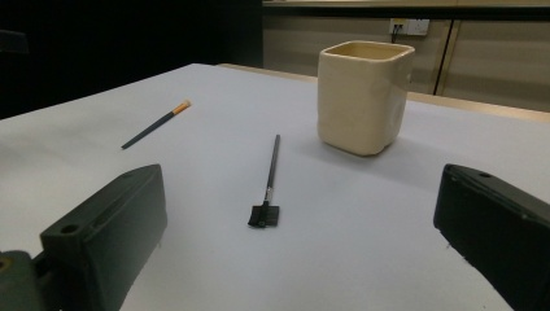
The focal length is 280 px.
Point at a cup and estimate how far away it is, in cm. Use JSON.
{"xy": [365, 68], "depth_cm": 26.7}
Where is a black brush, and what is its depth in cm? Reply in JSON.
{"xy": [263, 217], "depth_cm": 24.6}
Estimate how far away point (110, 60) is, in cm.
88.5
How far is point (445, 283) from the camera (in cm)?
18.8
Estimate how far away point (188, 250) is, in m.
0.224
